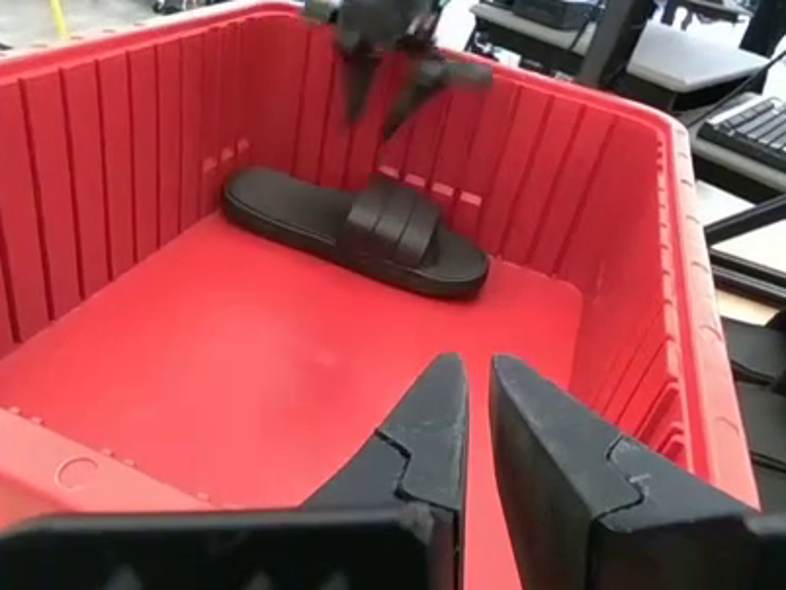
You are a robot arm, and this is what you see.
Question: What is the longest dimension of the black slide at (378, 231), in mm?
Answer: 278 millimeters

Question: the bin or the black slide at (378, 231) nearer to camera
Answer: the bin

